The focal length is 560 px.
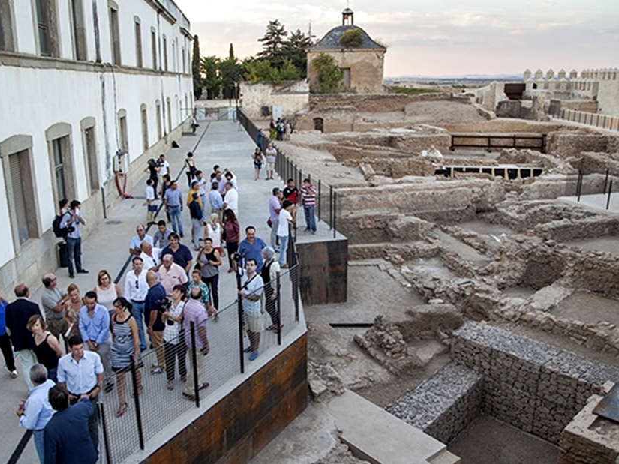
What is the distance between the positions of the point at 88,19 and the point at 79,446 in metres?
12.1

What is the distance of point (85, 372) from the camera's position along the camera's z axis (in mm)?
5489

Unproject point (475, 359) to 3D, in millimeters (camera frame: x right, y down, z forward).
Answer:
(3189, 2466, 11182)

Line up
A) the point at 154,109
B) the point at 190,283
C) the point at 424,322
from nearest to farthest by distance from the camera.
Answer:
1. the point at 190,283
2. the point at 424,322
3. the point at 154,109

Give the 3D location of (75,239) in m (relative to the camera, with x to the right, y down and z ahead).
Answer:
(-4.36, 0.14, 10.24)

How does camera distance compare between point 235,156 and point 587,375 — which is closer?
point 587,375

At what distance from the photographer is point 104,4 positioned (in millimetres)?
15498

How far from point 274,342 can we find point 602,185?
64.7 feet

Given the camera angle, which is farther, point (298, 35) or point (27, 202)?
point (298, 35)

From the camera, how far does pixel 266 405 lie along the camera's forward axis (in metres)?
7.75

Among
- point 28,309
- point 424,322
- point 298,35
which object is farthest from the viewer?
point 298,35

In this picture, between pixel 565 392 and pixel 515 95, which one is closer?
pixel 565 392

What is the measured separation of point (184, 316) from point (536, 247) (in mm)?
11851

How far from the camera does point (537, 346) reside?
36.2ft

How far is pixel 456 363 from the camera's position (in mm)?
11522

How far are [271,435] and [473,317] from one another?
7029 millimetres

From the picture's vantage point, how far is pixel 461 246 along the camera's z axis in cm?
1889

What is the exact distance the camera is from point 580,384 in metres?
10.1

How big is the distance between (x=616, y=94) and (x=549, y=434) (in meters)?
46.9

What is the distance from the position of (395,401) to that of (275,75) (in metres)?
47.5

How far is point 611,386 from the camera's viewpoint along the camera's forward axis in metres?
9.61

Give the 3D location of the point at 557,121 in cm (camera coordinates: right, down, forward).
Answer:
(1718, -771, 4061)

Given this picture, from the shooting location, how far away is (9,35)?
360 inches
